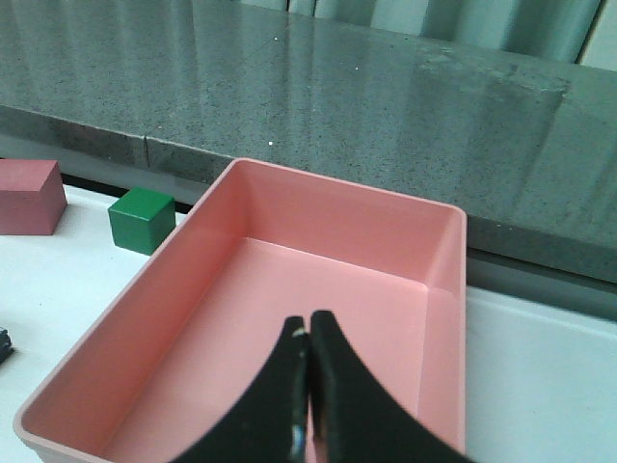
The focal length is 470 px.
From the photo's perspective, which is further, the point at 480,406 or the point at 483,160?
the point at 483,160

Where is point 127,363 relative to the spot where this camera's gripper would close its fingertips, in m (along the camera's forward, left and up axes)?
(0.234, 0.133, -0.073)

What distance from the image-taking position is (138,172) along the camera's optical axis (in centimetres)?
55.8

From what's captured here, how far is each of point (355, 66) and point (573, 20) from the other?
1.576 feet

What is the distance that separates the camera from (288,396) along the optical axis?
77 millimetres

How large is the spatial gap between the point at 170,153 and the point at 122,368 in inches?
9.98

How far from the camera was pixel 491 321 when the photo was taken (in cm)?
48.8

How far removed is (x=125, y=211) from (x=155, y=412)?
0.690 feet

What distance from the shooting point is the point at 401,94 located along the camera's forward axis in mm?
709

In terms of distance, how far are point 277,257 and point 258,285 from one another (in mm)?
48

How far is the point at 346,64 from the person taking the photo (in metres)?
0.79

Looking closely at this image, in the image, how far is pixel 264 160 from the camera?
51.1 cm

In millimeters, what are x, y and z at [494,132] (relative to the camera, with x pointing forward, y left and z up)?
(635, -251, 117)

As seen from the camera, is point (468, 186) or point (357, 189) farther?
point (468, 186)

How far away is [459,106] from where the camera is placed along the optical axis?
69.3 cm

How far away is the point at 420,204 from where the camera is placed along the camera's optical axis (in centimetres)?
46.4

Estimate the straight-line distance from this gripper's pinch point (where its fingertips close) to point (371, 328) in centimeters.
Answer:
35.7

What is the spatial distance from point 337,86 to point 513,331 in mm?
415

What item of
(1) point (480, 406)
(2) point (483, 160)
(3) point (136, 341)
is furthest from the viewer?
(2) point (483, 160)

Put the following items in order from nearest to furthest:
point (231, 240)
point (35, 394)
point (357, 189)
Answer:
point (35, 394) → point (357, 189) → point (231, 240)

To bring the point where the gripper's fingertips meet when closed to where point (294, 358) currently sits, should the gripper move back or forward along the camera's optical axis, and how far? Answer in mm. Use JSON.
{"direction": "back", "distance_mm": 27}

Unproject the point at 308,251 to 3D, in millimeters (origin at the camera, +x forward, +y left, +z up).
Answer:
(533, -4, -35)

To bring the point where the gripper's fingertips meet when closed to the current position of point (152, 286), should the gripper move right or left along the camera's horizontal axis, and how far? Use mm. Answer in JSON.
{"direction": "left", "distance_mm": 120}

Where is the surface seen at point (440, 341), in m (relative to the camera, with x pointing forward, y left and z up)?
(0.399, -0.113, -0.102)

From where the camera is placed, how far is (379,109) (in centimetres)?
65.5

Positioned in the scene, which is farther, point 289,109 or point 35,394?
point 289,109

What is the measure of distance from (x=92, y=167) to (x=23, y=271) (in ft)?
0.49
